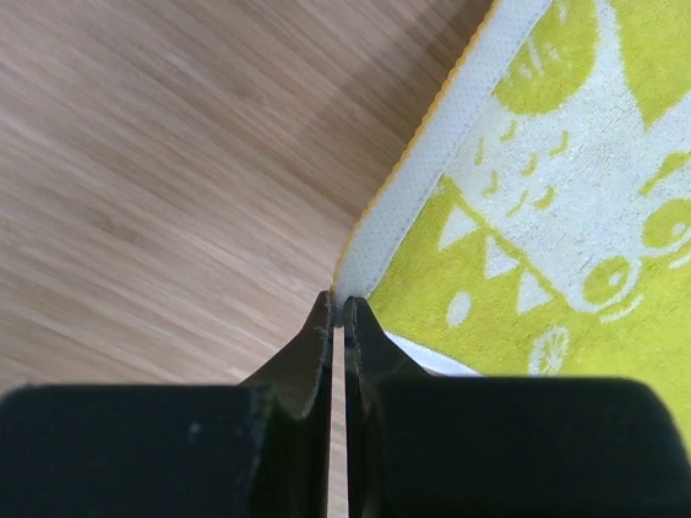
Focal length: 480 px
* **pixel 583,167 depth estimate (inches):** 7
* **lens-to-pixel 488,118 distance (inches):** 7
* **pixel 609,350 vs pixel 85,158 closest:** pixel 85,158
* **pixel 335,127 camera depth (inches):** 7
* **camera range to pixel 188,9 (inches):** 6
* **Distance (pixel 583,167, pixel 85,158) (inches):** 7
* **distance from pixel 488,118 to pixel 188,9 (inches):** 4
